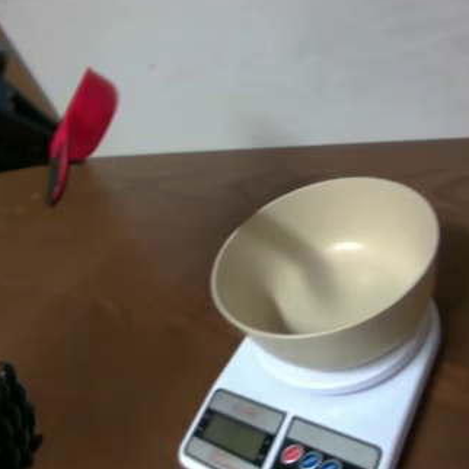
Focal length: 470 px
Prompt: Tell me which is farther from the gripper's fingertips, the red scoop at (92, 109) or the bowl at (321, 278).
Response: the bowl

Prompt: Vertically in the frame, which direction is the white scale at (299, 428) from the red scoop at (92, 109): down or up?
Response: down

Prompt: On which side of the white scale at (299, 428) do the gripper's jaws appear in the photo, left or right?
Response: left

